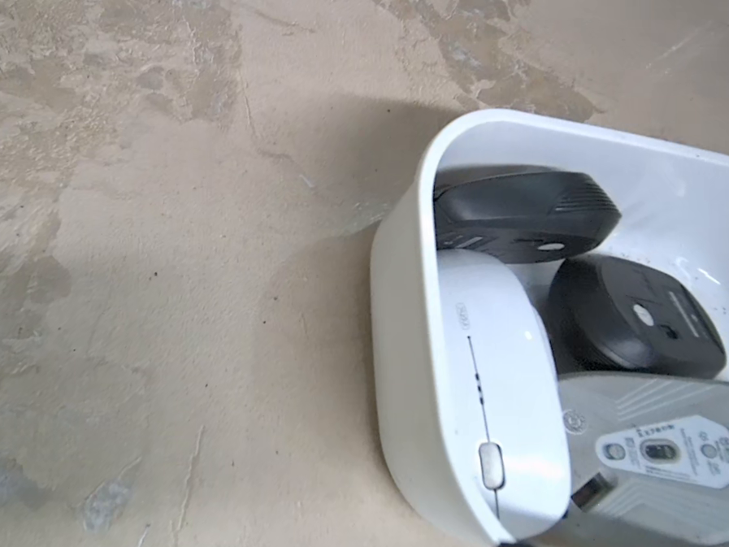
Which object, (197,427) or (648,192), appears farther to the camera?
(648,192)

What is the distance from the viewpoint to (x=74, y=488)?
176 millimetres

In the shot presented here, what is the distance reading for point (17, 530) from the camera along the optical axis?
16.4 centimetres

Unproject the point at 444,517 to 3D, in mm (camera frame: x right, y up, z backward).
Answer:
(24, -78, -199)

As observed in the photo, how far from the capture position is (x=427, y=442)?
0.193 m

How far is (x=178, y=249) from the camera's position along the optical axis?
0.220 meters

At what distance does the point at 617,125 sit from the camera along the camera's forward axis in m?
0.371

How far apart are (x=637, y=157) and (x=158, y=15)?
0.227m

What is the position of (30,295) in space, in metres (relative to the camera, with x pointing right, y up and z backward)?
(-0.128, -0.008, -0.187)

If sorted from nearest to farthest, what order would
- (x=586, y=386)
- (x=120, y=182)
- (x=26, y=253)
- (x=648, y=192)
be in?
(x=26, y=253), (x=120, y=182), (x=586, y=386), (x=648, y=192)

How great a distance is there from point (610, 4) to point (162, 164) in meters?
0.333

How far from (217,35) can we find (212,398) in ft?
0.555

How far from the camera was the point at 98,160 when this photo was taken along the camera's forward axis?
0.706 feet

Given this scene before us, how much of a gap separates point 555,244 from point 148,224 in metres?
0.178

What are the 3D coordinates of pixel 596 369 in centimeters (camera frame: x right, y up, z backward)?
(9.8, -3.9, -27.3)

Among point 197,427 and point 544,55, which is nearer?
point 197,427

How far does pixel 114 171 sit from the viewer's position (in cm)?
21.7

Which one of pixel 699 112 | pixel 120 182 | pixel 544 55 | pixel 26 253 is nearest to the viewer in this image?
pixel 26 253

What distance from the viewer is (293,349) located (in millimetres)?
230

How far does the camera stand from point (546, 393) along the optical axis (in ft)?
0.759

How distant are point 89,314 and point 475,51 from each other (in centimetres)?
26.0

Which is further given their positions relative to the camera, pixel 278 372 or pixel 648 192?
pixel 648 192

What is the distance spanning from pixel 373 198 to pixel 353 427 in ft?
0.338
